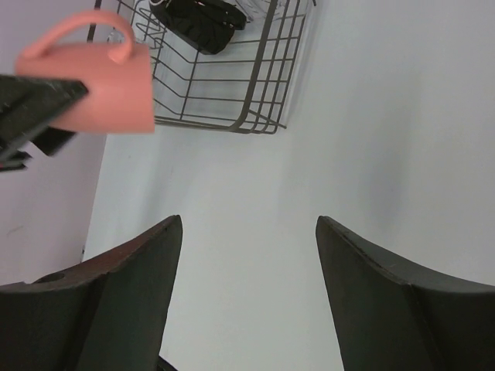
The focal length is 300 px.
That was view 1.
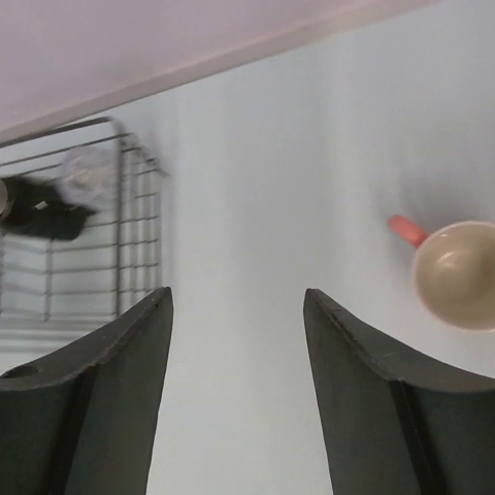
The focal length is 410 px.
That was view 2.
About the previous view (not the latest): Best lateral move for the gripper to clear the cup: right.
